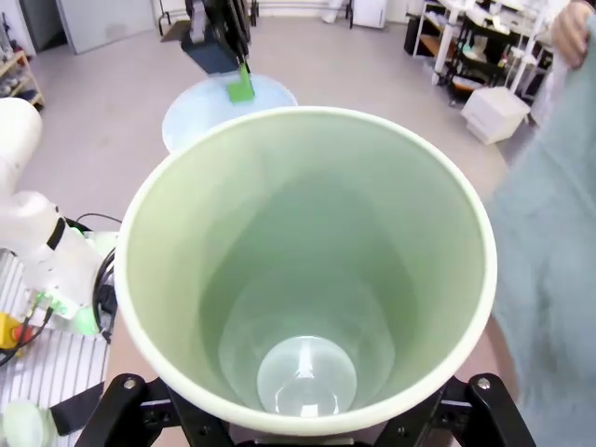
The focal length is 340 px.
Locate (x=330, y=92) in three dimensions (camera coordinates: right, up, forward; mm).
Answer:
(196, 992, 2274)

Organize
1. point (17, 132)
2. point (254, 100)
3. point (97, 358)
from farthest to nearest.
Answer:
point (97, 358), point (17, 132), point (254, 100)

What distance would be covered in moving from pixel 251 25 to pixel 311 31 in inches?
24.68

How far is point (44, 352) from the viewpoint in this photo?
1.671 feet

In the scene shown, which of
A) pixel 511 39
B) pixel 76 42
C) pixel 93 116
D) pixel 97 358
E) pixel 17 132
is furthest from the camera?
pixel 76 42

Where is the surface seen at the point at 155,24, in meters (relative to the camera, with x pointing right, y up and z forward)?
(-1.651, 2.313, 3.034)

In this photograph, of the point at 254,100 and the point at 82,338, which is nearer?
the point at 254,100

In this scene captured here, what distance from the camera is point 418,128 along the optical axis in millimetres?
2095

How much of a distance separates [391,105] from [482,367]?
2.150 meters

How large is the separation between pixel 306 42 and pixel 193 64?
1048 mm

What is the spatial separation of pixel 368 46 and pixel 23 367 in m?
3.272

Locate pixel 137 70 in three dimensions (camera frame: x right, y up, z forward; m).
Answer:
(-1.462, 1.425, 2.508)

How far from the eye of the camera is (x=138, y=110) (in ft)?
7.056

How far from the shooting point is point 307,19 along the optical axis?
3129 millimetres

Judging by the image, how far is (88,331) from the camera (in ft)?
1.770

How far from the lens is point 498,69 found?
197.1 cm

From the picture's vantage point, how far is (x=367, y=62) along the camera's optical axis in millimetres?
2576

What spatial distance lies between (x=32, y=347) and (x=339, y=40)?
3210mm

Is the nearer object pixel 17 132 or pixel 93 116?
pixel 17 132

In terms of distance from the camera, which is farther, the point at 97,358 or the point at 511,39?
the point at 511,39

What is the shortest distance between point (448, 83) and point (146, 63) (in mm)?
2614

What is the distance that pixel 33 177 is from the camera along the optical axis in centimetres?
177.7

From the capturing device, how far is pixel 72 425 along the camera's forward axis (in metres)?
0.429
